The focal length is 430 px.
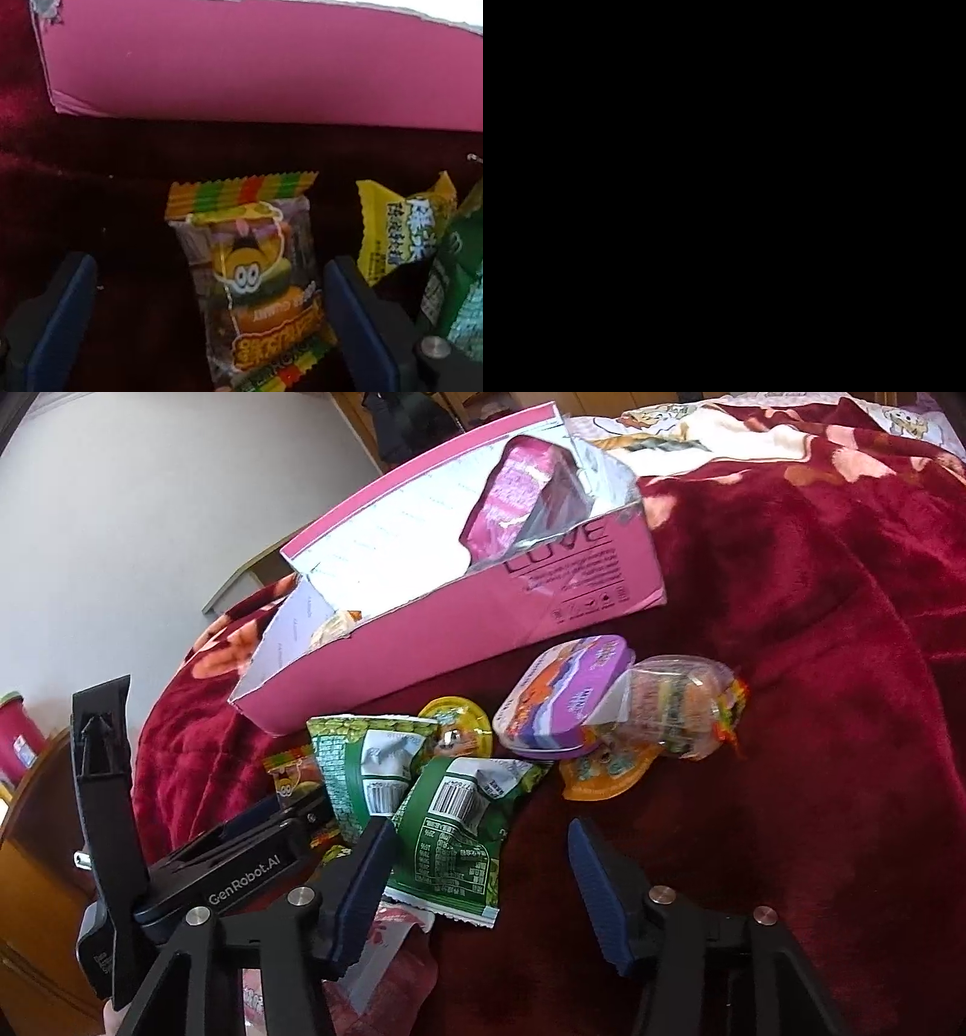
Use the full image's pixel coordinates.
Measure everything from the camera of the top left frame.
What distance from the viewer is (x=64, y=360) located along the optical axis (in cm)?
8.5

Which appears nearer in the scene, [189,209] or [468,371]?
[468,371]

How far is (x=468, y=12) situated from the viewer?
21.0 centimetres

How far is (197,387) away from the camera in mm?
100

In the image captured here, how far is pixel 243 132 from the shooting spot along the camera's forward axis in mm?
132

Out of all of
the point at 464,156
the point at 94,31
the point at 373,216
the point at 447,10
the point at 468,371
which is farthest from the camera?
the point at 447,10

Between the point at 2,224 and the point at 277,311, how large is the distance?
8.0 centimetres

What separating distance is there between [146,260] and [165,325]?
0.063ft

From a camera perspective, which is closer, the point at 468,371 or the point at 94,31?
the point at 468,371

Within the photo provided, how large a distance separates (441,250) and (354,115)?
52mm

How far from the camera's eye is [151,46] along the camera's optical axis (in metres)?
0.102

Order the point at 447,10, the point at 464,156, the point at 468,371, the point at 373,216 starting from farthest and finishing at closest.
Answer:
1. the point at 447,10
2. the point at 464,156
3. the point at 373,216
4. the point at 468,371

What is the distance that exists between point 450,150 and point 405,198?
4.0cm

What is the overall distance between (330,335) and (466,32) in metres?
0.093

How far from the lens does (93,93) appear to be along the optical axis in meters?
0.115

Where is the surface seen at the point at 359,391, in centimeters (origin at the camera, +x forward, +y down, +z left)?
(8.6, 4.4, -2.7)

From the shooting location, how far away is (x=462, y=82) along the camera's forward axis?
0.123 m

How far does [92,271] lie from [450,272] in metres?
0.095

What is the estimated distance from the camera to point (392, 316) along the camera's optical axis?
9.1cm

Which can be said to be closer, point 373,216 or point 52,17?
point 52,17

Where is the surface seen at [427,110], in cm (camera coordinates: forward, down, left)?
(13.5, -2.8, -6.5)

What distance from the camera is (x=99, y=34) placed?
0.097m

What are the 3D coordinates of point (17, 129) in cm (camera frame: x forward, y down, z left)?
(11.9, -2.0, 7.0)
